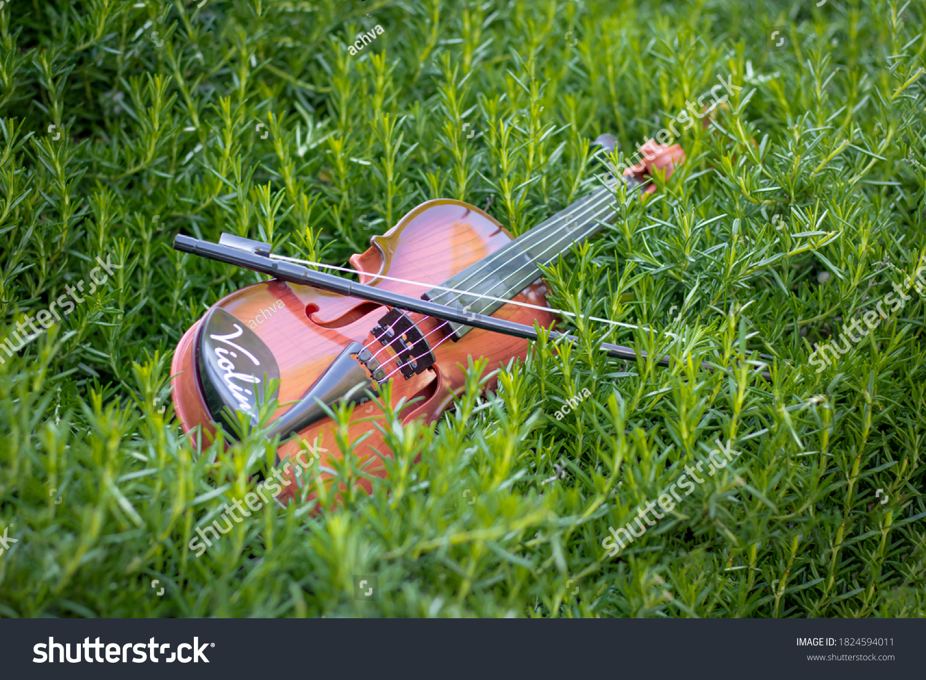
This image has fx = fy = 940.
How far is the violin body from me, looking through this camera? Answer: In this image, the depth of the violin body is roughly 630mm.
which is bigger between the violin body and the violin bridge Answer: Regardless of how they appear in the image, the bigger of the violin body and the violin bridge is the violin body.
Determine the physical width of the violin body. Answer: The physical width of the violin body comes out to 145mm.
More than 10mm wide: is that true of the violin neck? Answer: Yes.
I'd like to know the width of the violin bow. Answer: The violin bow is roughly 18mm across.
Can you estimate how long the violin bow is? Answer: From one end to the other, the violin bow is roughly 401mm.
